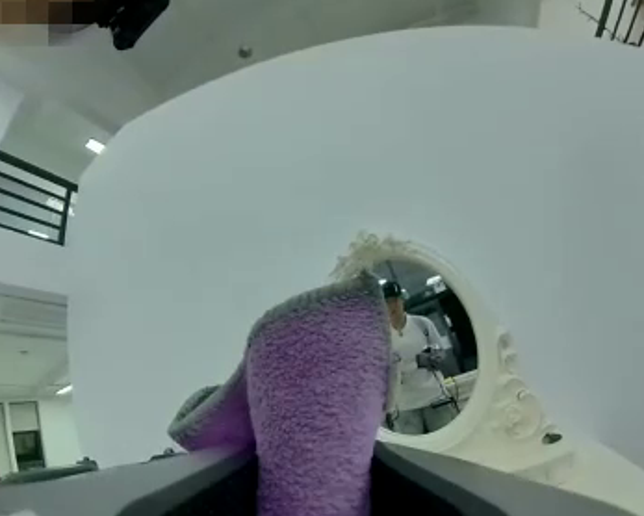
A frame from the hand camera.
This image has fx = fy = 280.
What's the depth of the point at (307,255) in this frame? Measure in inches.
40.2in
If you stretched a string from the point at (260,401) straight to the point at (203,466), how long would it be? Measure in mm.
29mm
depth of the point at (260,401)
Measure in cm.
8.8cm
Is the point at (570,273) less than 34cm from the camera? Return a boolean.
false
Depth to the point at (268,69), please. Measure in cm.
153.3cm
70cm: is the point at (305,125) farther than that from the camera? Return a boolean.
true
